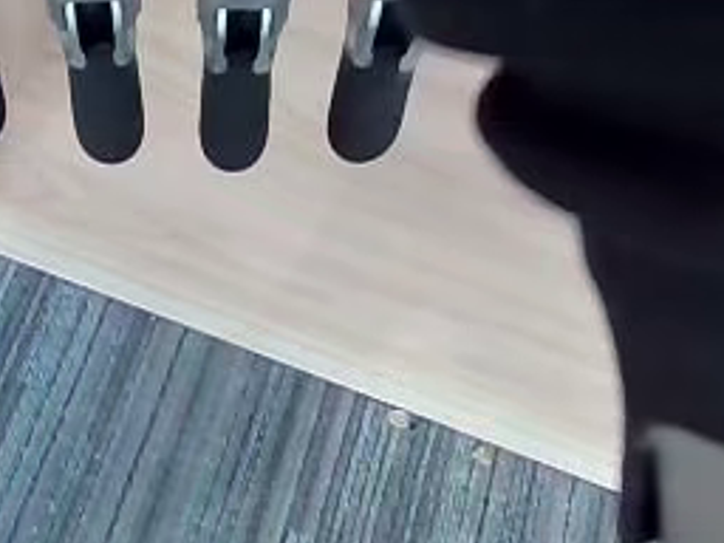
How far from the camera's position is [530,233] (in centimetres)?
68.4

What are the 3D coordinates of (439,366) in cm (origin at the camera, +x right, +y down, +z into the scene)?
(5.3, 6.9, 63.1)

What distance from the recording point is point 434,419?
2.182 ft

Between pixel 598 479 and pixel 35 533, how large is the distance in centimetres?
42.0

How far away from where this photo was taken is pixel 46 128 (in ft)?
1.944

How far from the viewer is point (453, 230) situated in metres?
0.667

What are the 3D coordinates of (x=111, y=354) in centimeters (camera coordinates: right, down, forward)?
(-18.6, 6.2, 61.2)

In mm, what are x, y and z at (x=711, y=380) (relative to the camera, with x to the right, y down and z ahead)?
(19, 6, 53)

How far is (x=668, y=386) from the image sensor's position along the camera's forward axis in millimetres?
56

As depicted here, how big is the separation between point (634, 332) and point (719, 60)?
0.017 metres

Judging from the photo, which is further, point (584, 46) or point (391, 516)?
point (391, 516)

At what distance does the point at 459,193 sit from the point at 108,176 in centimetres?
26.6

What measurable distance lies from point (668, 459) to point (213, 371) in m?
0.592

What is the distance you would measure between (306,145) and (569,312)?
0.758ft

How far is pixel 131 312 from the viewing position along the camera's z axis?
0.628 m

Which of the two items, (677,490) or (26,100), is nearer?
(677,490)

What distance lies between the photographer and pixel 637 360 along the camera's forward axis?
0.057 metres

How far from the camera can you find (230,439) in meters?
0.619

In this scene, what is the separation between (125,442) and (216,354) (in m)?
0.095

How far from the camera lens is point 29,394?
1.914 feet
